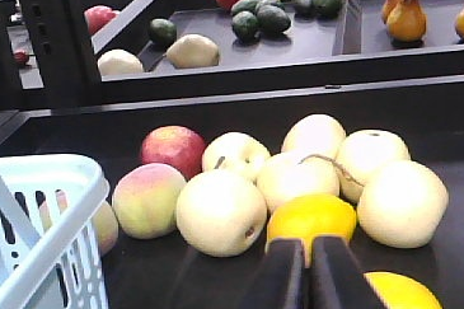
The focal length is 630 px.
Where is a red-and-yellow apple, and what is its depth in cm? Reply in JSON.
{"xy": [145, 196], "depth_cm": 62.6}
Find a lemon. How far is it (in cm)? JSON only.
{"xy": [411, 302], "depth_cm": 43.9}
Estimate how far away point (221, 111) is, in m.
0.808
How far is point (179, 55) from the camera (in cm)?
105.9
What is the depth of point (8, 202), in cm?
35.5
